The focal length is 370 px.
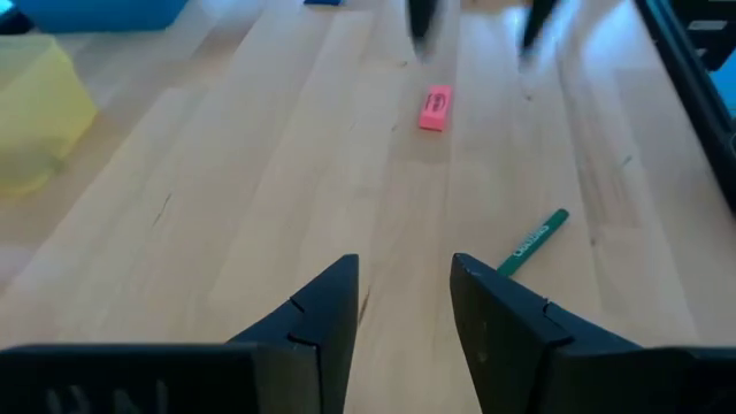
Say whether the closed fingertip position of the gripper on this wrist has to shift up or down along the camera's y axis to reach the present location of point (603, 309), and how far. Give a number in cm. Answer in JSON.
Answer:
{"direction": "down", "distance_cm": 3.9}

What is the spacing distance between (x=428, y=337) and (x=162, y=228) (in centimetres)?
20.5

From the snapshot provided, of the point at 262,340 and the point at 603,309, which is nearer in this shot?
the point at 262,340

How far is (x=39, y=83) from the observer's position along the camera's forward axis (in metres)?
0.29

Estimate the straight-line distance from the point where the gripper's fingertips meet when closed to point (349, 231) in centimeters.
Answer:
15.4

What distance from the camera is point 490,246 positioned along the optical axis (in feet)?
0.81

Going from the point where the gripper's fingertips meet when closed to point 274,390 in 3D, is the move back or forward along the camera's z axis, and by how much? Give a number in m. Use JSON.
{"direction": "back", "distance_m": 0.065}

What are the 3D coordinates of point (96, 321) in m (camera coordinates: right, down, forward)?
(-0.175, 0.070, 0.233)

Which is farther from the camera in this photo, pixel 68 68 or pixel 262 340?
pixel 68 68

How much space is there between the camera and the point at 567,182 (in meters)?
0.27

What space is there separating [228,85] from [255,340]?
0.36 m

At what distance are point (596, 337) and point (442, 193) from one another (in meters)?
0.22

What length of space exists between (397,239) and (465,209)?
54mm

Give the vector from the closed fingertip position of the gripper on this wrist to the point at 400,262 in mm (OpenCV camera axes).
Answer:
(9, 15, 135)

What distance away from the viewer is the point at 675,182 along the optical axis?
268 mm

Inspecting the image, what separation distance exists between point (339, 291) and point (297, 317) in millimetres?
14

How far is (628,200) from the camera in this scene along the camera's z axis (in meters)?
0.26

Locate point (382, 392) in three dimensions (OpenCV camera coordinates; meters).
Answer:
(0.006, 0.098, 0.200)

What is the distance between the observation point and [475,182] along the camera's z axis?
279 millimetres

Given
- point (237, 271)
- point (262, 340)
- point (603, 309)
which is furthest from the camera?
point (237, 271)

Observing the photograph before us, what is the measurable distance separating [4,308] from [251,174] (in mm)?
181

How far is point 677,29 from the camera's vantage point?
0.37 meters

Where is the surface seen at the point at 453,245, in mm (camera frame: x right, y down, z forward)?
(55, 23, 249)

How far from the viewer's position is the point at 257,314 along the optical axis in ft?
0.75

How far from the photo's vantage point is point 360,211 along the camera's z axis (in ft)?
0.89

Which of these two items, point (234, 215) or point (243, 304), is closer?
point (243, 304)

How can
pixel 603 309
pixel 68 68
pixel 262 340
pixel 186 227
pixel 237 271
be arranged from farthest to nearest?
pixel 68 68
pixel 186 227
pixel 237 271
pixel 603 309
pixel 262 340
